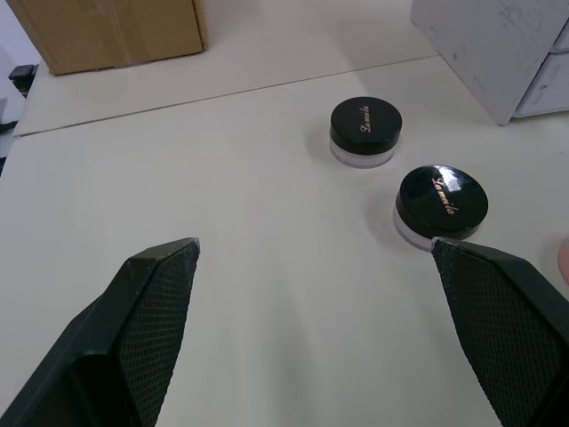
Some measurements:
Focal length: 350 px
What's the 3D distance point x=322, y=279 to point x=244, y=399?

0.078 m

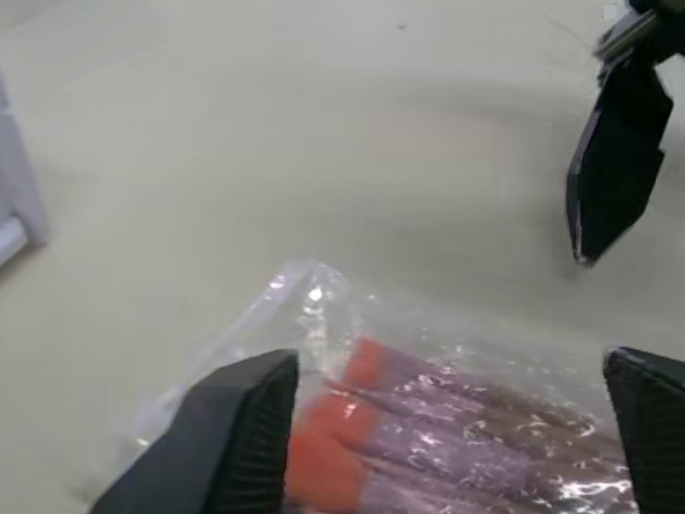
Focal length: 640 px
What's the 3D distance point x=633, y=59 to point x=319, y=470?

0.162 m

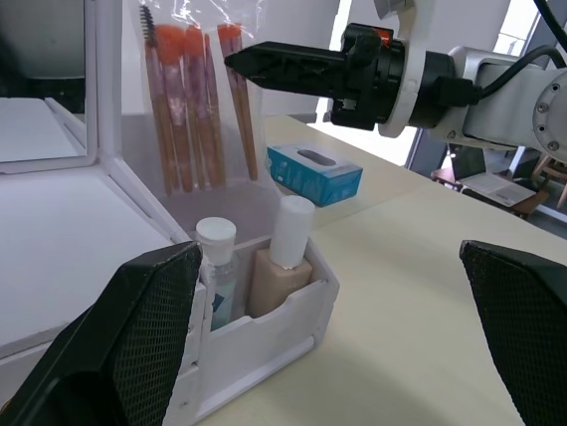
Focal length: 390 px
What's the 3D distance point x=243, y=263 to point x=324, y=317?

0.081 m

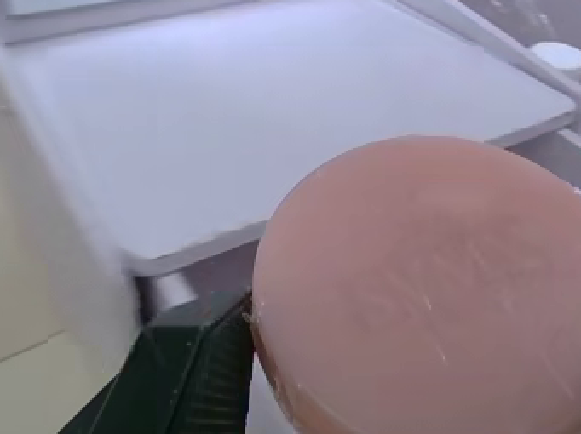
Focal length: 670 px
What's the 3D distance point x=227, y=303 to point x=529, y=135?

0.145 m

